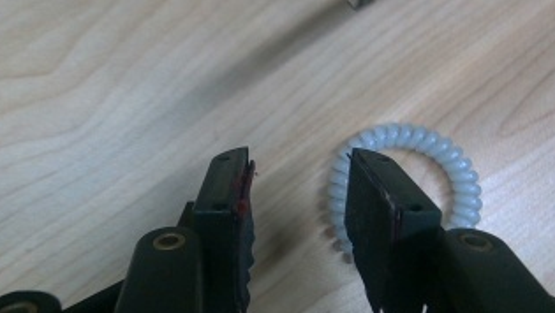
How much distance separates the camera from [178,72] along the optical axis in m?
0.14

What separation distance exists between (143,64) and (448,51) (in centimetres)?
11.7

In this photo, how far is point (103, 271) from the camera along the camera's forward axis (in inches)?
4.97

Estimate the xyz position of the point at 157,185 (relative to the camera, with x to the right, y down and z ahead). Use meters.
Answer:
(-0.043, 0.010, 0.134)

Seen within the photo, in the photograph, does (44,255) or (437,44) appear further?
(437,44)

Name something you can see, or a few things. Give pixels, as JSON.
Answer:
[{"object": "hair tie", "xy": [429, 169]}]

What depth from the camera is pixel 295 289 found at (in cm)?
12.9

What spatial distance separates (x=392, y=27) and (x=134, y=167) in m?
0.11

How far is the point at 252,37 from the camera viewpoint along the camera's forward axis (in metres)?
0.15

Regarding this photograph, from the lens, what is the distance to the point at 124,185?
0.437ft

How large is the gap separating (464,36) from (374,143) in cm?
5.9

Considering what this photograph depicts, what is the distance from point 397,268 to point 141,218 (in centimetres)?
9.0

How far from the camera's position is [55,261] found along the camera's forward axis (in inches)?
4.97

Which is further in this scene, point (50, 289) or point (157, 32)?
point (157, 32)

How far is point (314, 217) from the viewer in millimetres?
135

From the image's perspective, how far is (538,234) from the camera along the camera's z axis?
0.14 meters

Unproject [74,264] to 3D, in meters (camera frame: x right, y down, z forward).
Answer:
(-0.069, 0.037, 0.126)
